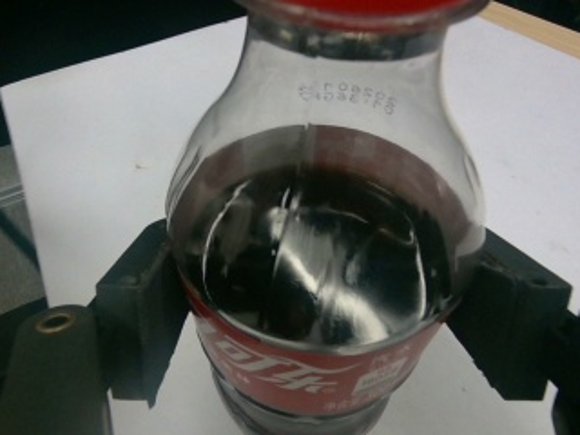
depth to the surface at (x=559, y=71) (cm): 37
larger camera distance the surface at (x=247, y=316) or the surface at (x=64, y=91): surface at (x=64, y=91)
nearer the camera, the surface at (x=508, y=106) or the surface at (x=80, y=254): surface at (x=80, y=254)
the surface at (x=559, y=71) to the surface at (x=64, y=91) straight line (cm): 46
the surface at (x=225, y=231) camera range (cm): 7
